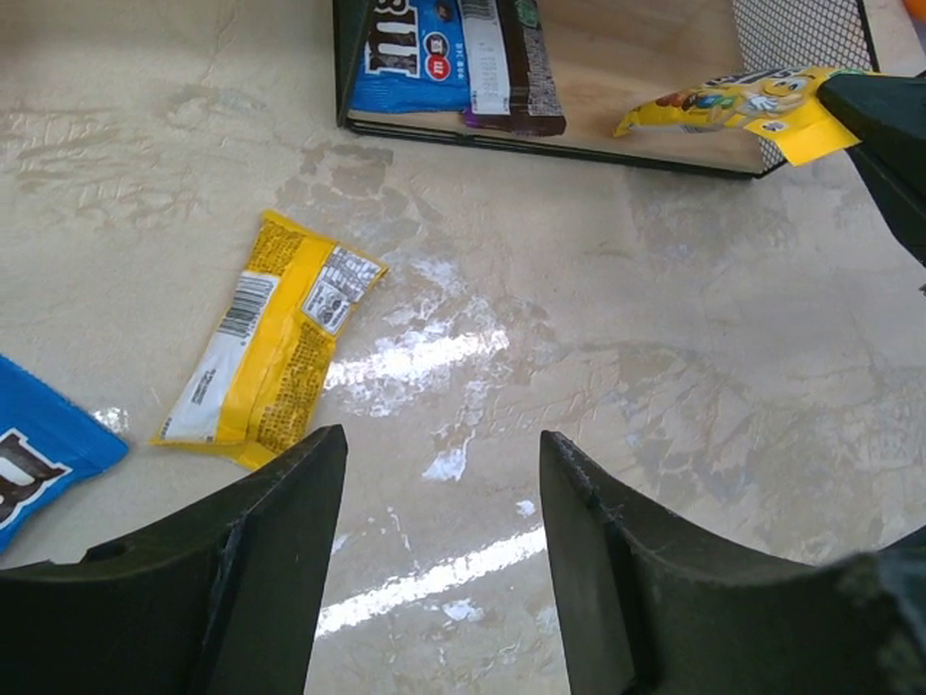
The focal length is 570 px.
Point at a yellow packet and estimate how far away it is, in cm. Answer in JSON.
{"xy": [246, 404], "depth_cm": 23.2}
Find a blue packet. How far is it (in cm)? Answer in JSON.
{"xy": [52, 445], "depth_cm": 21.8}
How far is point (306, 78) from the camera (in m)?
0.299
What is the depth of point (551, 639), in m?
0.283
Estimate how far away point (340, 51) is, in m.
0.295
